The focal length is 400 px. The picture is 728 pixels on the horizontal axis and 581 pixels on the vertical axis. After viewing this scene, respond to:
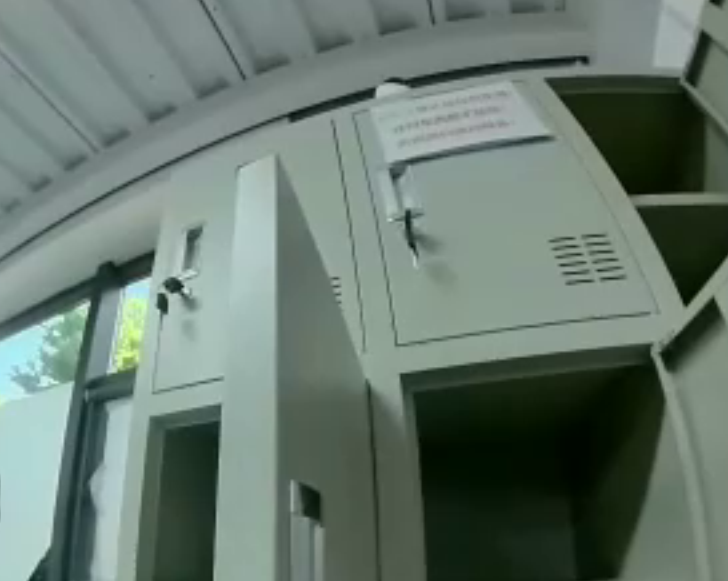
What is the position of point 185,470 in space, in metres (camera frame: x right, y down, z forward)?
(-0.220, 0.216, 0.431)

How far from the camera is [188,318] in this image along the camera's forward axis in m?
0.484

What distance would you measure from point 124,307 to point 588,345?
1.847 meters

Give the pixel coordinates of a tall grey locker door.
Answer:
(276,395)

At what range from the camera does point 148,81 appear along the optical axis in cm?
150.5

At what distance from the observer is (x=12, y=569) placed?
3.125ft

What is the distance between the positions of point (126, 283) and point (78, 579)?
1.363 m

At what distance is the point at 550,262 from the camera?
434mm

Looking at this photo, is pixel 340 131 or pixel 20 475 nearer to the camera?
pixel 340 131

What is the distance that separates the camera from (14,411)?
4.741 feet

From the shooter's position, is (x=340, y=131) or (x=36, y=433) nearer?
(x=340, y=131)

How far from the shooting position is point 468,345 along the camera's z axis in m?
0.392

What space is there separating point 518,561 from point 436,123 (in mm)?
675

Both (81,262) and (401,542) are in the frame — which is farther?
(81,262)

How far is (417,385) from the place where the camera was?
392 millimetres

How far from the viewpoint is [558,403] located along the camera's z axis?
51.0cm

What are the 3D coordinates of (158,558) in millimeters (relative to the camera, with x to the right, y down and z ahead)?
(-222, 288, 336)

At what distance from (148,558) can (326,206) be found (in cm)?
48.0
